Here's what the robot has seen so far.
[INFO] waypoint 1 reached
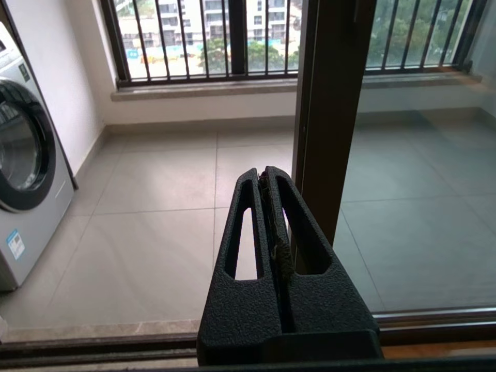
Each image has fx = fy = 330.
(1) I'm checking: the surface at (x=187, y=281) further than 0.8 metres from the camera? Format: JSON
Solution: {"answer": true}
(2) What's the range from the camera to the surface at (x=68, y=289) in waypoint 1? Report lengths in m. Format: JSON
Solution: {"answer_m": 1.24}
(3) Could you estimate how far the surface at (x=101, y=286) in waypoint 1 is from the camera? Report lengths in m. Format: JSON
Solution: {"answer_m": 1.26}
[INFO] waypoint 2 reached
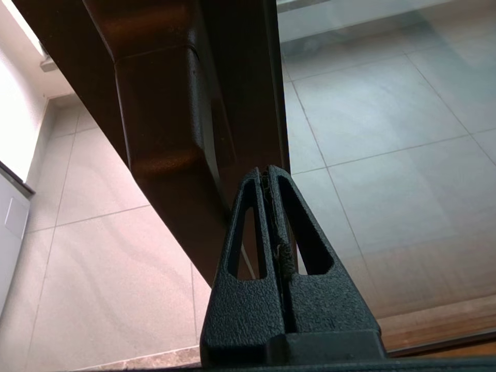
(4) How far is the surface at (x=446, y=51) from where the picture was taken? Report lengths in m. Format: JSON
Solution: {"answer_m": 1.79}
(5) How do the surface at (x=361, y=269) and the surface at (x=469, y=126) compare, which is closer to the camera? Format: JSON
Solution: {"answer": "surface at (x=361, y=269)"}
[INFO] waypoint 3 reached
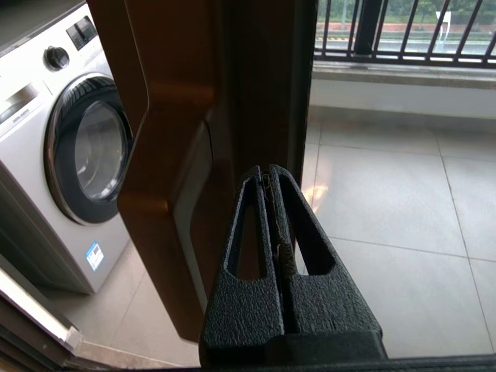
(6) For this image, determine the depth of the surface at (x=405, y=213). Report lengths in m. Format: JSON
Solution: {"answer_m": 1.55}
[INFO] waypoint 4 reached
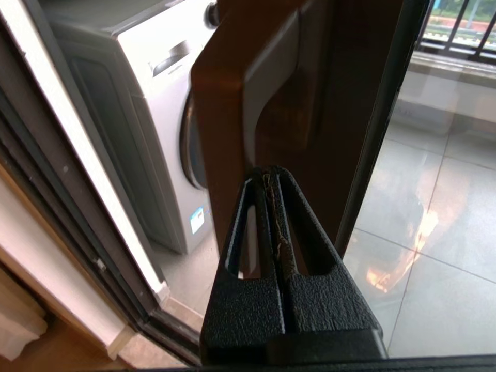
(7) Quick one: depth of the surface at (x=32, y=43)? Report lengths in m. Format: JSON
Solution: {"answer_m": 0.46}
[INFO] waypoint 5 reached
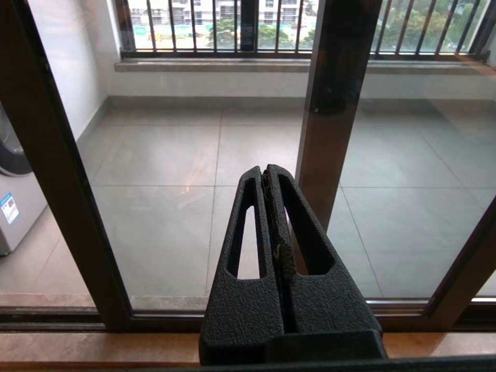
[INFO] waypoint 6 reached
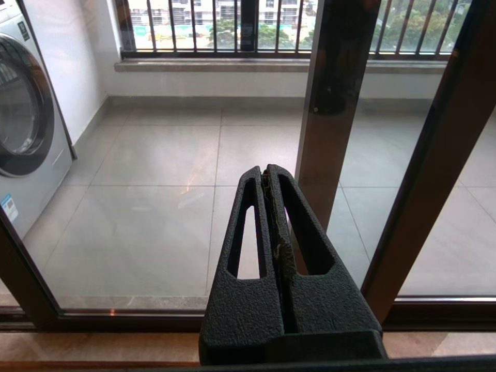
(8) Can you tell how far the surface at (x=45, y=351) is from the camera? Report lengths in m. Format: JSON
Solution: {"answer_m": 0.95}
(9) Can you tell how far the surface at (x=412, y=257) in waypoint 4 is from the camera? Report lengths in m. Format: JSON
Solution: {"answer_m": 1.32}
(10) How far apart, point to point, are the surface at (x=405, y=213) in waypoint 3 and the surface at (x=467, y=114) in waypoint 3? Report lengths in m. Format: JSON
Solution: {"answer_m": 0.85}
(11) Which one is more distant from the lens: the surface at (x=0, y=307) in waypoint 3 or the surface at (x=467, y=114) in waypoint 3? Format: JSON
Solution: {"answer": "surface at (x=467, y=114) in waypoint 3"}
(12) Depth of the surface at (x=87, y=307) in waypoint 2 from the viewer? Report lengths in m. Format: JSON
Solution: {"answer_m": 1.22}
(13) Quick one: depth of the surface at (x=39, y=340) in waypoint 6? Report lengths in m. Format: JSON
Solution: {"answer_m": 0.98}
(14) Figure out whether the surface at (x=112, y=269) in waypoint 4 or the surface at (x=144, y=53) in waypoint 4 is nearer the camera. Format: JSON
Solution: {"answer": "surface at (x=144, y=53) in waypoint 4"}
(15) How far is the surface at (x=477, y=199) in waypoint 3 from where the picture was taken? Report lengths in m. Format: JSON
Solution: {"answer_m": 1.60}
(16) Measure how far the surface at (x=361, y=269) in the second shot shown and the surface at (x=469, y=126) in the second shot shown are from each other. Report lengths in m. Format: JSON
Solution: {"answer_m": 0.86}
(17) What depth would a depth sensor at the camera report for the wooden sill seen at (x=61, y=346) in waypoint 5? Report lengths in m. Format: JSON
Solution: {"answer_m": 0.97}
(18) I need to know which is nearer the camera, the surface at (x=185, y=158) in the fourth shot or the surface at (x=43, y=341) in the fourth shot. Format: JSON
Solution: {"answer": "surface at (x=185, y=158) in the fourth shot"}
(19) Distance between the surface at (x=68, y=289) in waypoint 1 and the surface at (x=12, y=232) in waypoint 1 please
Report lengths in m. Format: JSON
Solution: {"answer_m": 0.29}
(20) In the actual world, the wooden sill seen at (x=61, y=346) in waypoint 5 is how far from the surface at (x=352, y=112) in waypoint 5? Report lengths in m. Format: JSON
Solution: {"answer_m": 1.03}
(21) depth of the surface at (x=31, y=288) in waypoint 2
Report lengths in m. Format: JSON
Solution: {"answer_m": 1.28}
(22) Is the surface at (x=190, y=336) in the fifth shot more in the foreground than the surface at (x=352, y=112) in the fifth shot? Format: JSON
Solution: {"answer": false}
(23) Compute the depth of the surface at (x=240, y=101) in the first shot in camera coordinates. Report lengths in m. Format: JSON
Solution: {"answer_m": 2.36}
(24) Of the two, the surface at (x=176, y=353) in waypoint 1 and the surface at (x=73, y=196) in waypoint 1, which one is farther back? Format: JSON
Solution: {"answer": "surface at (x=73, y=196) in waypoint 1"}
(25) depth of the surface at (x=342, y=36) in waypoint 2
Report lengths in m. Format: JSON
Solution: {"answer_m": 2.04}
